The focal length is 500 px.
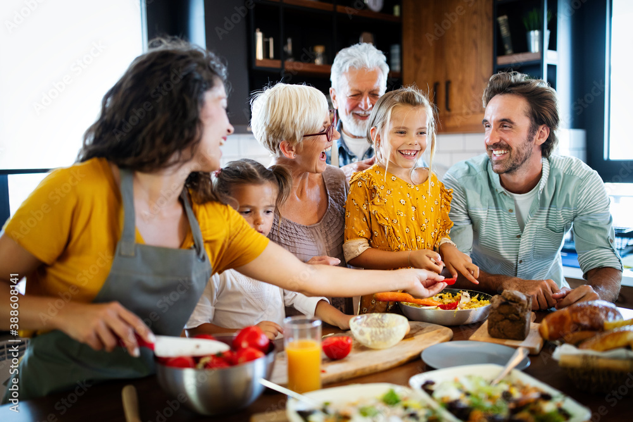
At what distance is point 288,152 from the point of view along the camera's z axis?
2154 mm

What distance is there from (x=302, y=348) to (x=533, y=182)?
1787 mm

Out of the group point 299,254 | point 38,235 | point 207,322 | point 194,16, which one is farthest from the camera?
point 194,16

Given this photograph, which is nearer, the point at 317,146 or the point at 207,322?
the point at 207,322

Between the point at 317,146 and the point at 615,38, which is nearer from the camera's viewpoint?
the point at 317,146

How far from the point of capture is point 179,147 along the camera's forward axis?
1232mm

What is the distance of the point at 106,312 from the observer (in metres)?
1.04

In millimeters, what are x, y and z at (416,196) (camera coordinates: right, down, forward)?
(432, -63, 2188)

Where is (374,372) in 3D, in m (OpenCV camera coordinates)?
(0.15, 0.42, 1.30)

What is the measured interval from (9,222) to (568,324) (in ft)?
4.51

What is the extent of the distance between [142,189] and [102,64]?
2319 millimetres

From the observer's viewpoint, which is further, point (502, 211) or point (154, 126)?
point (502, 211)

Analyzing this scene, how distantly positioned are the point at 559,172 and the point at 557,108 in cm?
34

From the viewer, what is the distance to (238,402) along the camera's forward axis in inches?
41.3

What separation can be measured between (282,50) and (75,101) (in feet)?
4.61

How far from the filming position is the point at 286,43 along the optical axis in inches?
153

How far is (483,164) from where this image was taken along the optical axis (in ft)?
8.45

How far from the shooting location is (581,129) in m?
3.90

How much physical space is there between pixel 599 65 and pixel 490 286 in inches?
99.1

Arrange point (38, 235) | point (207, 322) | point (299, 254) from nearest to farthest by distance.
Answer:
point (38, 235) < point (207, 322) < point (299, 254)

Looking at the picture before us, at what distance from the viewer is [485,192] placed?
248 centimetres

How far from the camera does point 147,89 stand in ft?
3.97

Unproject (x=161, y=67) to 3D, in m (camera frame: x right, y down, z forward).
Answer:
(-0.38, -0.35, 1.23)
